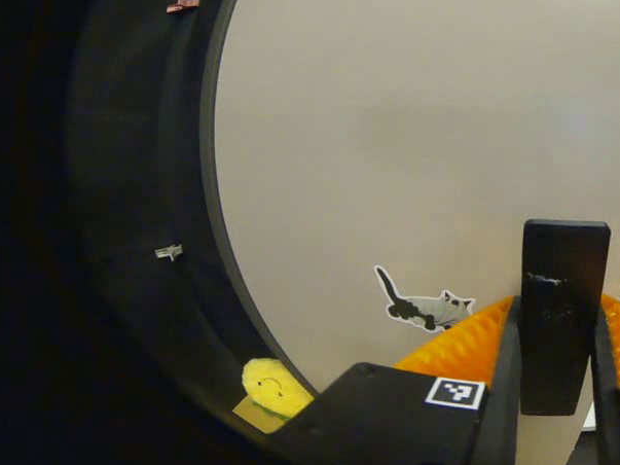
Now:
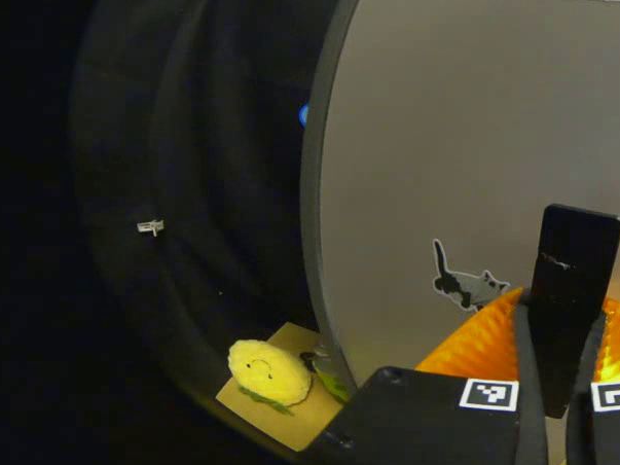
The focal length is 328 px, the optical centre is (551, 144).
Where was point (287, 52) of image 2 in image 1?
hidden
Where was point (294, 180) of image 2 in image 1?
hidden
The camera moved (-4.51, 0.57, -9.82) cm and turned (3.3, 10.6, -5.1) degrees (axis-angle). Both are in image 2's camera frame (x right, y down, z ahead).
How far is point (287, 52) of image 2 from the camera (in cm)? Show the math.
In image 1: hidden, so can't triangulate
Depth ≈ 49.8 cm
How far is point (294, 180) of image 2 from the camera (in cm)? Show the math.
In image 1: hidden, so can't triangulate
Depth ≈ 52.2 cm
